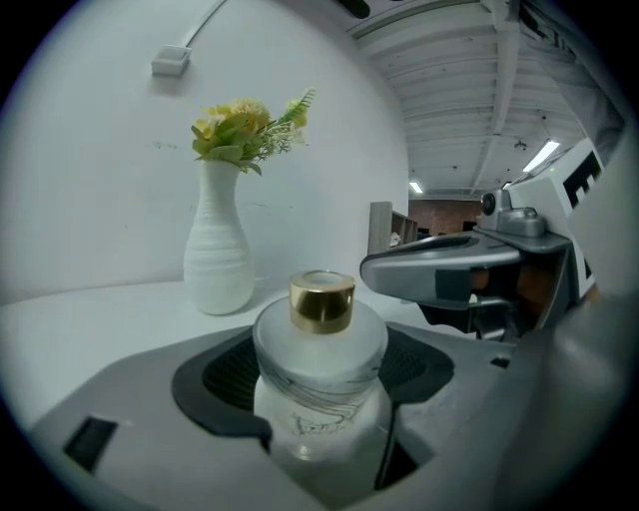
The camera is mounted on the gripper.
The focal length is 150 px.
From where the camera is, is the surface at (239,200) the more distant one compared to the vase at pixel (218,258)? Yes.
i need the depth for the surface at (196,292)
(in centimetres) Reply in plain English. From the viewpoint of this photo, the surface at (196,292) is 15.4 centimetres away.
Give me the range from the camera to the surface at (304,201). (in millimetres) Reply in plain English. The surface at (304,201) sits 461 millimetres from the camera.
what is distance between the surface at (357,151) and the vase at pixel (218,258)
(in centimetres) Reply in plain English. The direct distance between the surface at (357,151) and the vase at pixel (218,258) works out to 77.2 centimetres.
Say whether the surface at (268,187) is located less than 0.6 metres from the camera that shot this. Yes.
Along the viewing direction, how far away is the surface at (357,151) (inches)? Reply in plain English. The distance from the camera to the surface at (357,151) is 25.3 inches.
